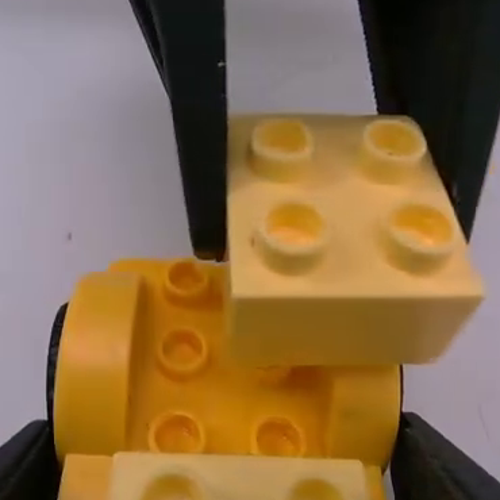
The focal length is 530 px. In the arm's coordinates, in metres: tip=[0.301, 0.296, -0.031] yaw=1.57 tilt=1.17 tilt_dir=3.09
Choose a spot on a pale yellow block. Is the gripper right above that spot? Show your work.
Pale yellow block: at (339, 311)
Where the gripper would land: (221, 450)
Offset right in the picture ≈ 0.011 m
Offset up in the picture ≈ 0.004 m
Picture right, in the arm's axes = (cos(yaw), sin(yaw)) = (cos(1.57), sin(1.57)) = (0.001, 1.000)
Picture up, in the arm's axes = (-sin(yaw), cos(yaw)) = (-1.000, 0.001)
Move = offset right · picture right + offset up · picture up = 0.011 · (0.001, 1.000) + 0.004 · (-1.000, 0.001) = (-0.004, 0.011) m
Target = tip + move = (0.301, 0.296) + (-0.004, 0.011) = (0.297, 0.307) m
Length of the move = √((-0.004)² + 0.011²) = 0.012 m
Lined up (within 0.02 m)? 0.012 < 0.02, so yes
